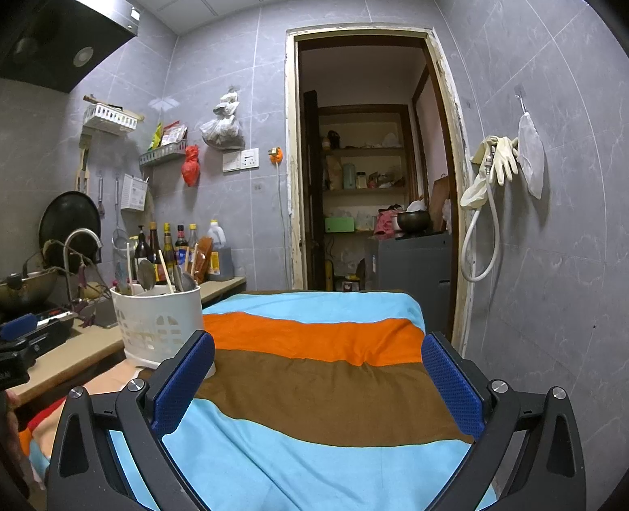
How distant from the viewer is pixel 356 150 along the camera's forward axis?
2146 mm

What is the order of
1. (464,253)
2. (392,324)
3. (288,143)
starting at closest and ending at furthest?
(392,324), (464,253), (288,143)

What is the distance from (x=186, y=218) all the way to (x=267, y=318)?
79.7 cm

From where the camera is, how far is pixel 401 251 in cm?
128.3

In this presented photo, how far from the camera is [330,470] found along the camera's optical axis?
15.0cm

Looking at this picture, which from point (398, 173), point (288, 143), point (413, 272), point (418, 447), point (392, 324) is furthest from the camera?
point (398, 173)

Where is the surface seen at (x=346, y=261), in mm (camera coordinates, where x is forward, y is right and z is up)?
(2224, 286, -56)

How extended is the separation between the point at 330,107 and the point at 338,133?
0.26 m

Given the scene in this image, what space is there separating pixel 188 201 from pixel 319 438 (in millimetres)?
1128

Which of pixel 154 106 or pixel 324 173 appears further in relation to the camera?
pixel 324 173

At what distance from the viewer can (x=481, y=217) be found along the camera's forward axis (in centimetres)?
83.7

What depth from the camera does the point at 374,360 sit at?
34.5 cm

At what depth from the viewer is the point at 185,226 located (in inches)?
41.84

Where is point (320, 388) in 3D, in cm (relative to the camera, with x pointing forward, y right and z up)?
(27.7, 0.7, -16.4)

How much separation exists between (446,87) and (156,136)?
4.529 feet

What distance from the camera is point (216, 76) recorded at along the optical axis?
3.149 ft

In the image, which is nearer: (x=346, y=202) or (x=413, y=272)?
(x=413, y=272)

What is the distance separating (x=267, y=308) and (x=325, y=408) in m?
0.36

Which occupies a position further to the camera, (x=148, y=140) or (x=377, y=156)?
(x=377, y=156)

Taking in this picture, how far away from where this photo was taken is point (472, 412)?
5.8 centimetres

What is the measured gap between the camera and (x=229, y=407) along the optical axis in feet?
0.74

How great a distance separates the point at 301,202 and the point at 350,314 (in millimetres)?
606

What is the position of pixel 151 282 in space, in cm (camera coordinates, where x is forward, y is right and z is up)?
(35.0, -27.1, -4.4)
